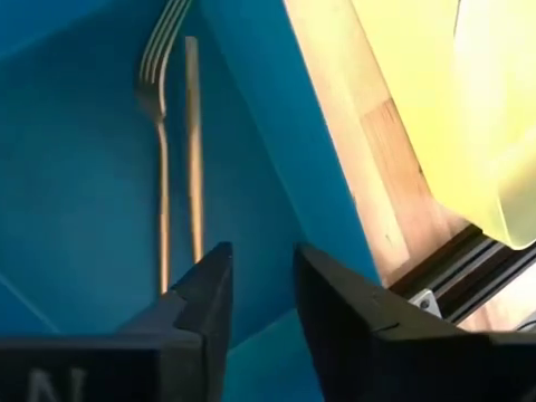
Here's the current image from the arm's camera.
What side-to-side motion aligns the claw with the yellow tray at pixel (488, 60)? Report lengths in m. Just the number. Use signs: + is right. 0.169
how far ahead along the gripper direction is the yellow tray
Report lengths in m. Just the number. 0.182
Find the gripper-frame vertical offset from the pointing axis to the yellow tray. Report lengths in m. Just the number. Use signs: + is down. -0.059
